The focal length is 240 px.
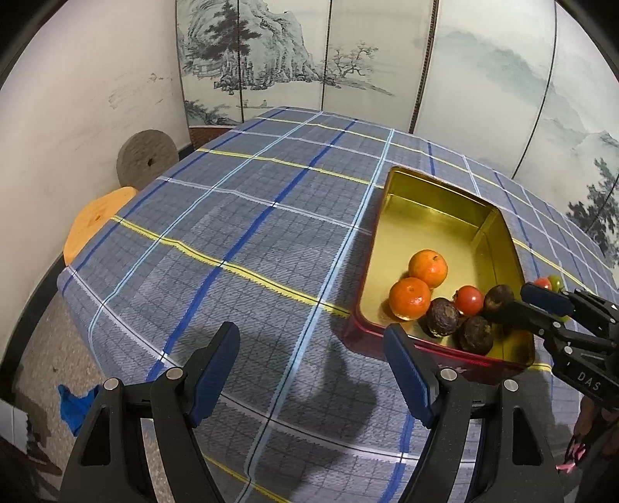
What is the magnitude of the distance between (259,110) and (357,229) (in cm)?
124.2

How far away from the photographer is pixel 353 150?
1.366ft

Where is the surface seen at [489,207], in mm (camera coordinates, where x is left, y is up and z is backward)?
(-255, 78, -259)

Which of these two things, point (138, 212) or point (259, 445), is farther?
point (138, 212)

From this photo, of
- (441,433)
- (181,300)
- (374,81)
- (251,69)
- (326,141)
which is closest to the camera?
(441,433)

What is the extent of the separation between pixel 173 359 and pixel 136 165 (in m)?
1.47

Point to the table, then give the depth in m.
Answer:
[232, 217], 0.274 m

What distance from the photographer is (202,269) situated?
0.727 feet

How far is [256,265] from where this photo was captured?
0.23m

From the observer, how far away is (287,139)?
431 mm

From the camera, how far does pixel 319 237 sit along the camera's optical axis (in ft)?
0.85

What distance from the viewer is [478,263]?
249 mm

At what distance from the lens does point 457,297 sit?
0.641ft

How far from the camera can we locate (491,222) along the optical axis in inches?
10.56

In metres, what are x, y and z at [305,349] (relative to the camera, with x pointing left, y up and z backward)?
(0.004, -0.070, -0.180)

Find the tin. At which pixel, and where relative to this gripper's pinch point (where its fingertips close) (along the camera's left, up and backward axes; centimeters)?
[391, 248], offset (-9.1, 5.0, -12.3)

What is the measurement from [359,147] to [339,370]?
412mm

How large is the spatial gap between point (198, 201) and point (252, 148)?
175 mm

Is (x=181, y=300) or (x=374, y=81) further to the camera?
(x=374, y=81)
